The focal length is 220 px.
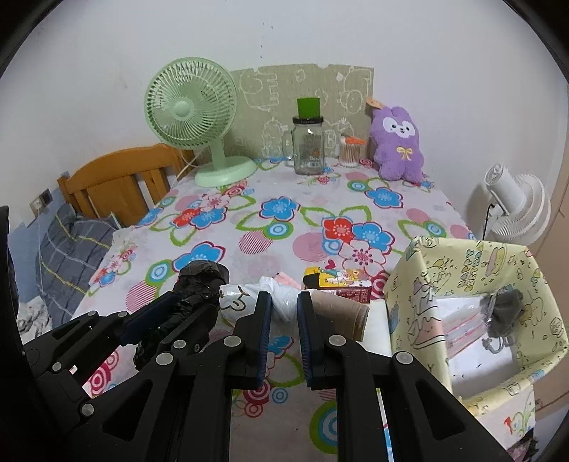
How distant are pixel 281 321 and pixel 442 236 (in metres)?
0.341

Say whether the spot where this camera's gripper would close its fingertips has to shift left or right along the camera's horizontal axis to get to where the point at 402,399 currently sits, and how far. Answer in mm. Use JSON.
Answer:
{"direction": "right", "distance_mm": 36}

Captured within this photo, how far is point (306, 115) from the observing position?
1.386 feet

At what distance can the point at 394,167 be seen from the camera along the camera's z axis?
44.6cm

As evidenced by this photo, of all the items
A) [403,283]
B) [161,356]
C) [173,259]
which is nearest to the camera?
[161,356]

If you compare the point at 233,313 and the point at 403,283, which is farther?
the point at 403,283

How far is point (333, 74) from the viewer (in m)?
0.441

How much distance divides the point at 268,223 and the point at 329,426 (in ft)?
1.015

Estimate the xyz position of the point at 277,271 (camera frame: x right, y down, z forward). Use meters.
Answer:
(-0.006, 0.037, 0.289)

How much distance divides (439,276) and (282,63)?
596mm

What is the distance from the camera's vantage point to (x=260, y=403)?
163mm

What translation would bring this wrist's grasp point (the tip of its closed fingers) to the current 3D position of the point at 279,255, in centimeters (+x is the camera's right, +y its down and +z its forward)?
(-0.5, -1.9, 18.1)

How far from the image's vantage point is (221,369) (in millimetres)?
62

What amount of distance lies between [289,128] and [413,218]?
0.417m

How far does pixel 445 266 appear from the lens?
0.176 m

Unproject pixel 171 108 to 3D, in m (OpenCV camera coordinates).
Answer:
(-0.221, -0.270, 0.335)

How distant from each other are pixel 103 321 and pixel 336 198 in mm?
413

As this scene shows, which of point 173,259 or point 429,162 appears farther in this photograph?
point 429,162

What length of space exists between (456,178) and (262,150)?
0.669m

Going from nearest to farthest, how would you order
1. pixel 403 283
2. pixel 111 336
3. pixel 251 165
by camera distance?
1. pixel 111 336
2. pixel 403 283
3. pixel 251 165

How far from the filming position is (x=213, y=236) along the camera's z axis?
1.171 feet

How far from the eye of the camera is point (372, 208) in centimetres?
38.3

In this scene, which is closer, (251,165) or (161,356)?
(161,356)

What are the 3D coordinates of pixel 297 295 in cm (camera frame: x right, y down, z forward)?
(0.8, 3.0, 12.6)

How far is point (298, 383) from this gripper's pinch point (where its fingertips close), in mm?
108

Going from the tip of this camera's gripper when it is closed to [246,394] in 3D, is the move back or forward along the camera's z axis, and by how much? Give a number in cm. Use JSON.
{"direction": "forward", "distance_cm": 4.2}

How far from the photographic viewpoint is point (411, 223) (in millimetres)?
341
